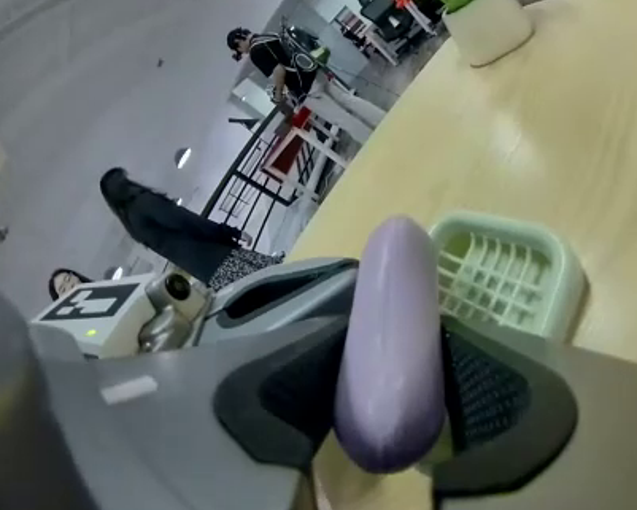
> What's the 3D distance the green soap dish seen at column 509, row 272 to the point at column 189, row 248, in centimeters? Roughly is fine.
148 cm.
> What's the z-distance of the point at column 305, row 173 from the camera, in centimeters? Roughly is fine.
308 cm.
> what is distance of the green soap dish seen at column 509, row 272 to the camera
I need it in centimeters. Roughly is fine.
10 cm.
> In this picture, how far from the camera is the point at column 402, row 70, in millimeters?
2457 mm.
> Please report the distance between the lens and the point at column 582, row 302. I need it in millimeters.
69 mm.
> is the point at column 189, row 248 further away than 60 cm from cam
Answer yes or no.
Yes.
